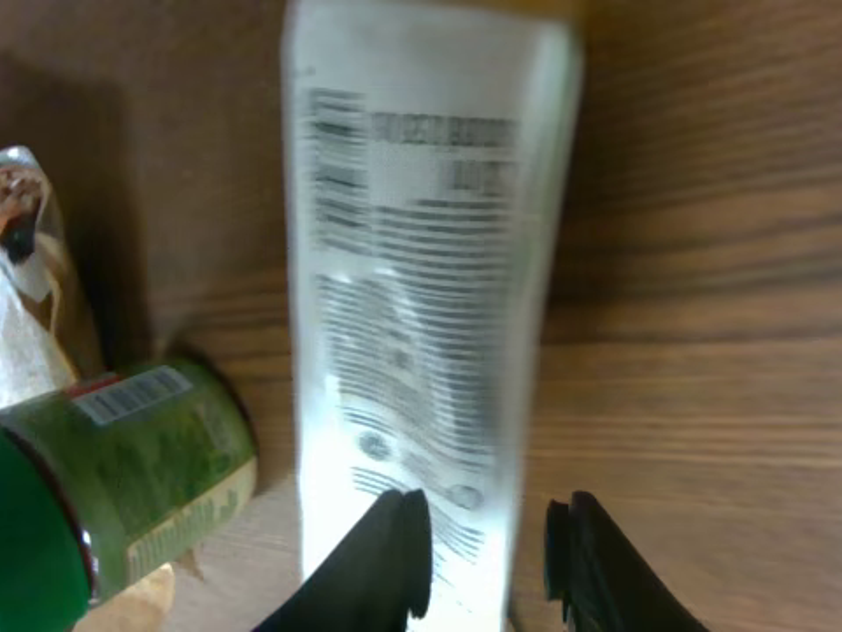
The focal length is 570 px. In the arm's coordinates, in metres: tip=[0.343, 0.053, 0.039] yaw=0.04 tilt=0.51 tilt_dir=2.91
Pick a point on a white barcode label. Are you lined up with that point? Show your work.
White barcode label: at (135, 394)
Where the gripper would land: (511, 484)
Offset right in the picture ≈ -0.137 m
Offset up in the picture ≈ -0.018 m (measured parallel to the ground, though from here the point appears above the landing spot)
Picture right, in the arm's axes = (cos(yaw), sin(yaw)) = (cos(0.04), sin(0.04)) = (0.999, 0.040)
Picture up, in the arm's axes = (-sin(yaw), cos(yaw)) = (-0.040, 0.999)
Move = offset right × picture right + offset up × picture up = -0.137 × (0.999, 0.040) + (-0.018) × (-0.040, 0.999) = (-0.136, -0.023) m
Target = tip + move = (0.343, 0.053) + (-0.136, -0.023) = (0.207, 0.030) m
Distance to move = √((-0.136)² + (-0.023)²) = 0.138 m
Lined up (within 0.02 m)? 0.138 ≥ 0.02, so no
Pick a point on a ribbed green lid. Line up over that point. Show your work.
Ribbed green lid: at (6, 585)
Where the gripper would land: (511, 484)
Offset right in the picture ≈ -0.116 m
Offset up in the picture ≈ -0.043 m
Picture right, in the arm's axes = (cos(yaw), sin(yaw)) = (cos(0.04), sin(0.04)) = (0.999, 0.040)
Picture up, in the arm's axes = (-sin(yaw), cos(yaw)) = (-0.040, 0.999)
Move = offset right × picture right + offset up × picture up = -0.116 × (0.999, 0.040) + (-0.043) × (-0.040, 0.999) = (-0.114, -0.048) m
Target = tip + move = (0.343, 0.053) + (-0.114, -0.048) = (0.229, 0.005) m
Distance to move = √((-0.114)² + (-0.048)²) = 0.124 m
Lined up before the move (within 0.02 m)? 0.124 ≥ 0.02, so no
